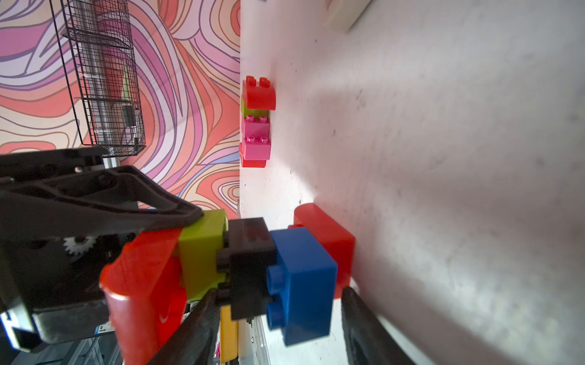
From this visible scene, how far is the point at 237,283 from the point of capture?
0.277ft

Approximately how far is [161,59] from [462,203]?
0.74 m

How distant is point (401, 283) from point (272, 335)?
0.840 ft

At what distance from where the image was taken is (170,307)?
0.280 ft

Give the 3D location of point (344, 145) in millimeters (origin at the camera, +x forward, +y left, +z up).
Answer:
(106, -31, 18)

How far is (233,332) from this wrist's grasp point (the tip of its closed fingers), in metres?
0.85

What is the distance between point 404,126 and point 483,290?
0.156 ft

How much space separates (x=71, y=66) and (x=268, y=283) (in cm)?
76.2

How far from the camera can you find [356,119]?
94 millimetres

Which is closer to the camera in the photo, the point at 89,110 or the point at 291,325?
the point at 291,325

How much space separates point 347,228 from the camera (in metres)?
0.11

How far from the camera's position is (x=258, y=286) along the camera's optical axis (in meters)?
0.09

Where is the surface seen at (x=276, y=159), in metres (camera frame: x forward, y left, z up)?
(0.238, 0.008, 0.025)

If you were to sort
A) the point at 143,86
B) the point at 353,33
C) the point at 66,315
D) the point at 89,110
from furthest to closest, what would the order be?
the point at 143,86 > the point at 89,110 > the point at 66,315 > the point at 353,33

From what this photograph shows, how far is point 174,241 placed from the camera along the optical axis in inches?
3.85

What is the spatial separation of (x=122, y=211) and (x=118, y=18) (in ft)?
2.17

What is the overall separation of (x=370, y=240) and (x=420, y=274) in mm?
24

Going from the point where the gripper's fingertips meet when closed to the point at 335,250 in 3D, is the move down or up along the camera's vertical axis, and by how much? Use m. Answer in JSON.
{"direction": "up", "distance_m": 0.020}

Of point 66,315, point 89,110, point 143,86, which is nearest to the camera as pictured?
point 66,315

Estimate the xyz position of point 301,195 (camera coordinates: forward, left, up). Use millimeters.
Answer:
(165, -15, -10)

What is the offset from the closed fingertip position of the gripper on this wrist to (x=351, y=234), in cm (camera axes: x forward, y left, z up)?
(0.6, -3.3, 2.6)

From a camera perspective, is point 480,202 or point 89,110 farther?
point 89,110

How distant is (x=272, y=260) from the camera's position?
0.278 feet

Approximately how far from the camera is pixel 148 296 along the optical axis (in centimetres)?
7.1

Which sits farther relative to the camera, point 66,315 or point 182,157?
point 182,157

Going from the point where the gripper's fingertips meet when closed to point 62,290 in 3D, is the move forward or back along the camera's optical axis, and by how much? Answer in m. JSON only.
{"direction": "forward", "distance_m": 0.021}

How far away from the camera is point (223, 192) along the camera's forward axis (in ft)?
2.44
